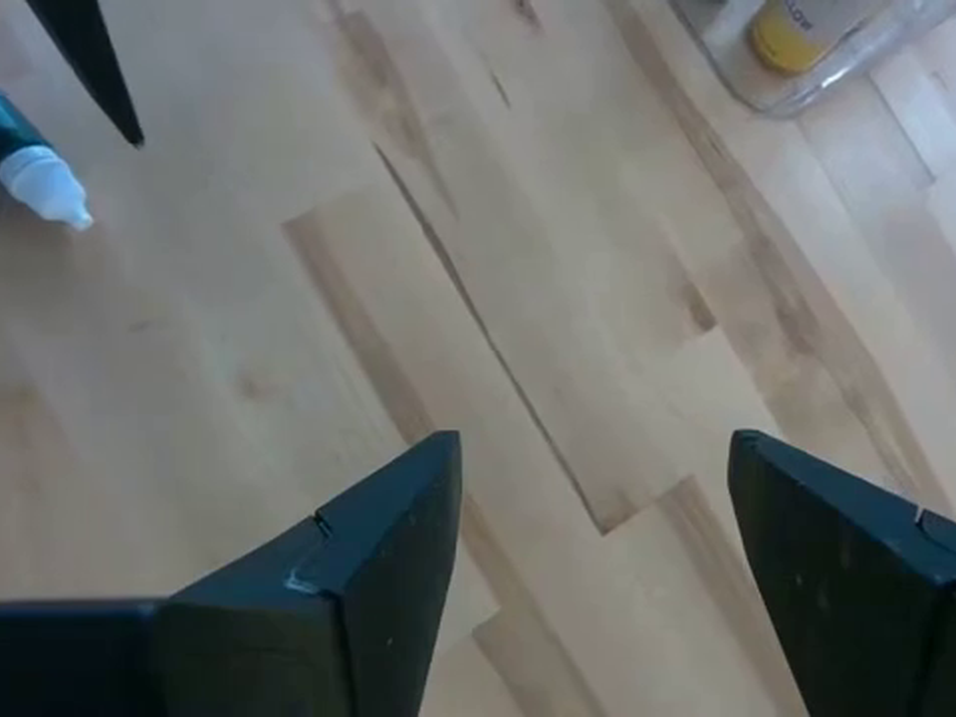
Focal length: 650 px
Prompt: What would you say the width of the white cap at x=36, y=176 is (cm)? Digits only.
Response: 1.6

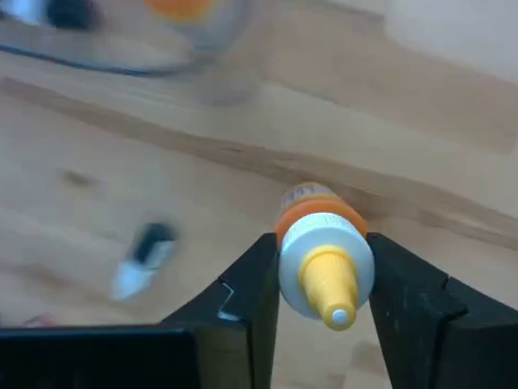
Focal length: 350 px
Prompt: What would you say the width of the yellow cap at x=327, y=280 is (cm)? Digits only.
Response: 1.3

